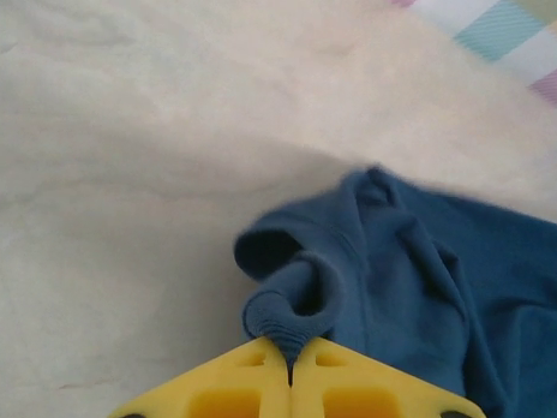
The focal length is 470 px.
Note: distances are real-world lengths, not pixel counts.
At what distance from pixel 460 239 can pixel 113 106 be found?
0.964ft

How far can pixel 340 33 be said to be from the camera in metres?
0.485

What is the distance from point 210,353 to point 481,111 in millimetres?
470

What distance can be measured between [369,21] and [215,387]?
523 millimetres

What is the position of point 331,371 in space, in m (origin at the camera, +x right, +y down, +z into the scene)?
(0.009, 0.026, 0.076)

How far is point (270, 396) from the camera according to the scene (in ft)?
0.228

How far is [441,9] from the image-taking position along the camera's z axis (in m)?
0.588

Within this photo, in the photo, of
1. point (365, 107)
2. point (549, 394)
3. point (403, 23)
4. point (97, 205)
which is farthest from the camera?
point (403, 23)

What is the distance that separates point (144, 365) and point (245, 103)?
0.693 feet

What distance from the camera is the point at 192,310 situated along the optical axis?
0.299 m

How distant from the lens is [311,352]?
83 millimetres

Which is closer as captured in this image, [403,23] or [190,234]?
[190,234]

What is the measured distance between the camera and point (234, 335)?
308 mm

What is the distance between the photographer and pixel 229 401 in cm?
7.4

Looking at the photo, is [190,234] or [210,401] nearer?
[210,401]

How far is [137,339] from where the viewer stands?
276mm

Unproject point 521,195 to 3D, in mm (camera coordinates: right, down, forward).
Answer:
(297, -17, 567)
